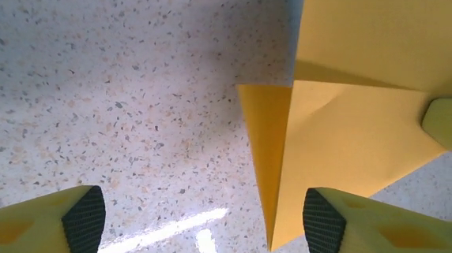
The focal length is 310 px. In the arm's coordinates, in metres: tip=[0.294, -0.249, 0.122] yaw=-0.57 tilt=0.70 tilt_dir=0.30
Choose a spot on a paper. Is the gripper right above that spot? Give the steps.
Paper: at (344, 131)
Spot straight below the gripper: (118, 150)
Gap right in the image ≈ 0.085 m
Gap up in the image ≈ 0.016 m
Image right, in the arm's axes = (cos(yaw), sin(yaw)) = (cos(-0.57), sin(-0.57)) = (0.842, -0.540)
Image up, in the arm's axes = (-sin(yaw), cos(yaw)) = (0.540, 0.842)
Move = gap right × image right + gap up × image up = 0.085 × (0.842, -0.540) + 0.016 × (0.540, 0.842) = (0.080, -0.032) m
Goal = tip + move = (0.294, -0.249) + (0.080, -0.032) = (0.374, -0.281) m
Length of the move = √(0.080² + (-0.032)²) = 0.086 m
Lined up (within 0.02 m)? 0.086 ≥ 0.02, so no
